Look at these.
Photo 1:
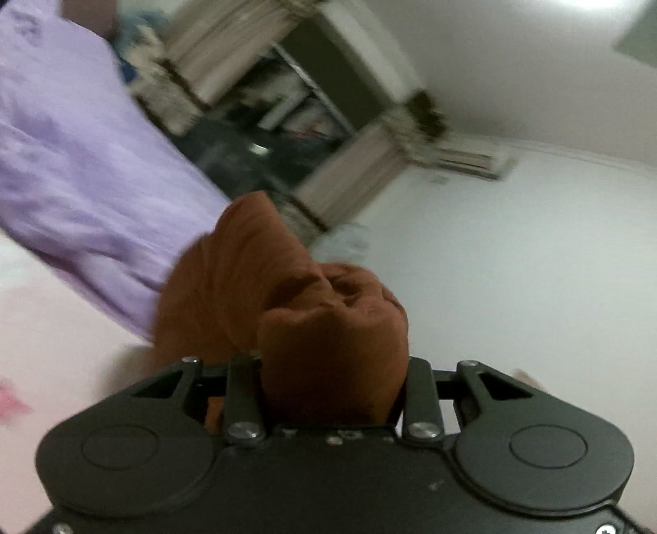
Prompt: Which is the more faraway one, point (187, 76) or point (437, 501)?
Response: Point (187, 76)

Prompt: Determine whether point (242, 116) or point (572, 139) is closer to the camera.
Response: Point (572, 139)

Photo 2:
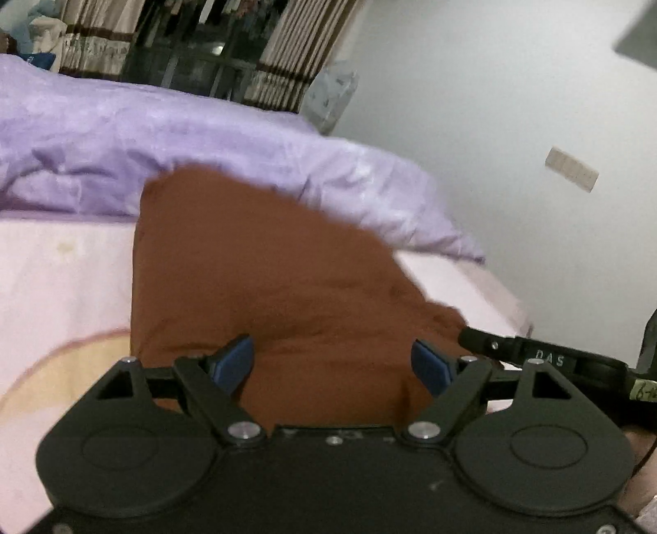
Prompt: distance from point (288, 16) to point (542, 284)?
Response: 248 cm

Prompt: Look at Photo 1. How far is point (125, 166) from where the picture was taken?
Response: 52 cm

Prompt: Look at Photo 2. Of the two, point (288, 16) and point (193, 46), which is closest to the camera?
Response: Point (288, 16)

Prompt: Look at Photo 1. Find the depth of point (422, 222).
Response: 242 cm

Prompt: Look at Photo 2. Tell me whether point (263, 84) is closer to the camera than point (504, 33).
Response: No

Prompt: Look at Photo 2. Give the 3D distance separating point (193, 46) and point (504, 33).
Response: 278 cm

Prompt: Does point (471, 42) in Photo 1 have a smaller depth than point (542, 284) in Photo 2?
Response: No

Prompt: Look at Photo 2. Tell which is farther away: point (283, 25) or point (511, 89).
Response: Point (283, 25)

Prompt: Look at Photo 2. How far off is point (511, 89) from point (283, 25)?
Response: 176 cm

